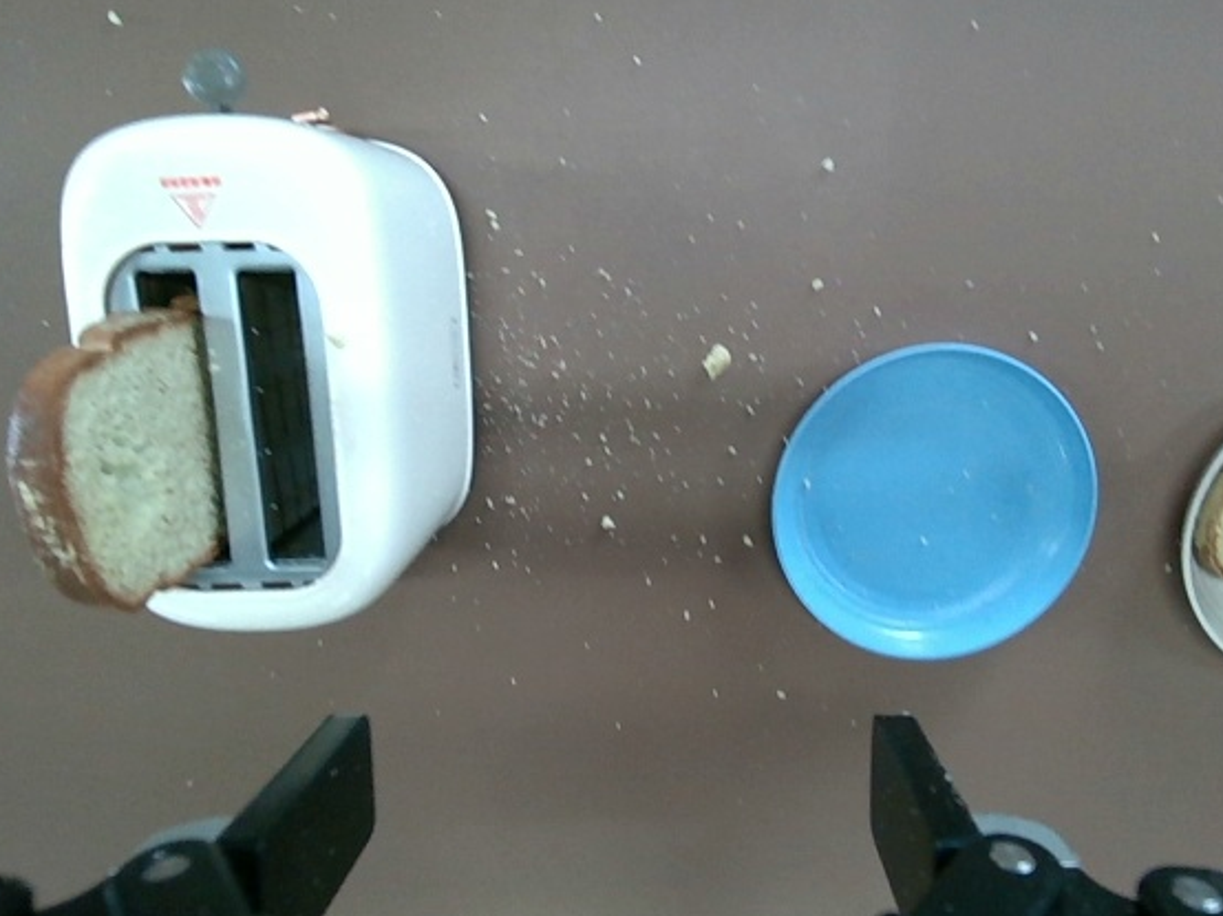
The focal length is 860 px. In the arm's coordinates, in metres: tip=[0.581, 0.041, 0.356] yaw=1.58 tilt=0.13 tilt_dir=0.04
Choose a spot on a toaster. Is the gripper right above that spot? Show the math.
Toaster: at (310, 237)
Going straight down, the gripper lands at: (658, 383)
Error right in the picture ≈ -0.133 m
Error up in the picture ≈ 0.093 m
Picture right, in the arm's axes = (cos(yaw), sin(yaw)) = (cos(1.58), sin(1.58)) = (-0.009, 1.000)
Picture up, in the arm's axes = (-sin(yaw), cos(yaw)) = (-1.000, -0.009)
Move = error right × picture right + error up × picture up = -0.133 × (-0.009, 1.000) + 0.093 × (-1.000, -0.009) = (-0.092, -0.134) m
New position = tip + move = (0.581, 0.041) + (-0.092, -0.134) = (0.489, -0.093) m
Distance to move = √((-0.092)² + (-0.134)²) = 0.163 m
Lined up (within 0.02 m)? 0.163 ≥ 0.02, so no
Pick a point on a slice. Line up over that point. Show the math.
Slice: at (113, 473)
Going straight down, the gripper lands at: (658, 383)
Error right in the picture ≈ -0.194 m
Error up in the picture ≈ 0.012 m (measured in the arm's xy plane; from this camera angle, the point appears below the landing spot)
Picture right, in the arm's axes = (cos(yaw), sin(yaw)) = (cos(1.58), sin(1.58)) = (-0.009, 1.000)
Picture up, in the arm's axes = (-sin(yaw), cos(yaw)) = (-1.000, -0.009)
Move = error right × picture right + error up × picture up = -0.194 × (-0.009, 1.000) + 0.012 × (-1.000, -0.009) = (-0.010, -0.194) m
New position = tip + move = (0.581, 0.041) + (-0.010, -0.194) = (0.571, -0.153) m
Distance to move = √((-0.010)² + (-0.194)²) = 0.194 m
Lined up to begin with (within 0.02 m)? 0.194 ≥ 0.02, so no
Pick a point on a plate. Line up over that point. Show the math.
Plate: at (932, 517)
Going straight down, the gripper lands at: (658, 383)
Error right in the picture ≈ 0.169 m
Error up in the picture ≈ -0.088 m
Picture right, in the arm's axes = (cos(yaw), sin(yaw)) = (cos(1.58), sin(1.58)) = (-0.009, 1.000)
Picture up, in the arm's axes = (-sin(yaw), cos(yaw)) = (-1.000, -0.009)
Move = error right × picture right + error up × picture up = 0.169 × (-0.009, 1.000) + (-0.088) × (-1.000, -0.009) = (0.086, 0.170) m
New position = tip + move = (0.581, 0.041) + (0.086, 0.170) = (0.667, 0.211) m
Distance to move = √(0.086² + 0.170²) = 0.191 m
Lined up to begin with (within 0.02 m)? 0.191 ≥ 0.02, so no
